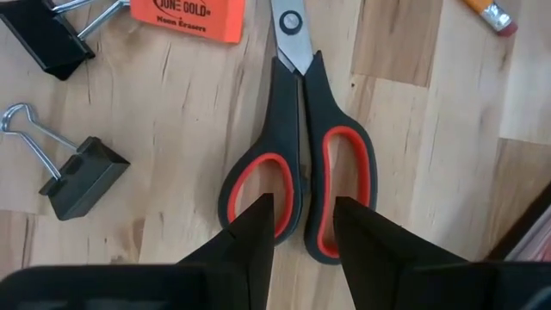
Ignoring left-right and up-down, how far ahead of the fingers along the approach axis is the orange pencil at (488, 14)?
0.062 m.
Shift the hand to face the orange pencil at (488, 14): how much over and up or down?
Right by 0.095 m; up by 0.073 m.
Is the pointing axis of your fingers within 0.043 m of the orange eraser? Reply YES or NO.
NO.
What about the black binder clip at (95, 167), within 0.05 m of the jaw tips? Reply YES or NO.
NO.
Guess how far the orange eraser is from the lens.
0.126 m.
